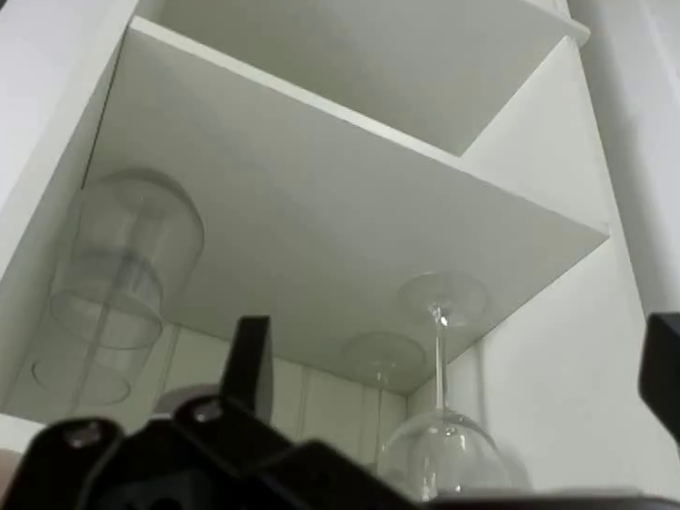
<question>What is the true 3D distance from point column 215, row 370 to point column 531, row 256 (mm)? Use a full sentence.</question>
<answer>The estimated distance from point column 531, row 256 to point column 215, row 370 is 293 millimetres.</answer>
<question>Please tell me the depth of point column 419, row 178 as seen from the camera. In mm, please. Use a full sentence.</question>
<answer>Seen from the camera, point column 419, row 178 lies at a depth of 458 millimetres.</answer>
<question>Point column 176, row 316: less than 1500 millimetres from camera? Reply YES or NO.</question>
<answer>YES</answer>
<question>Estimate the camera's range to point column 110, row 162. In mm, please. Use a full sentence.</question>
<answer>The distance from the camera to point column 110, row 162 is 465 millimetres.</answer>
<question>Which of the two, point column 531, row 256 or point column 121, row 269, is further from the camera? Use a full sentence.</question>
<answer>Of point column 531, row 256 and point column 121, row 269, the more distant from the viewpoint is point column 531, row 256.</answer>
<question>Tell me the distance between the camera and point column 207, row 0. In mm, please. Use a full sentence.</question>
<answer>Measured from the camera, point column 207, row 0 is 639 millimetres away.</answer>
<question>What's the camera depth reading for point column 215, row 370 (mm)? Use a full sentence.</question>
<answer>Seen from the camera, point column 215, row 370 lies at a depth of 618 millimetres.</answer>
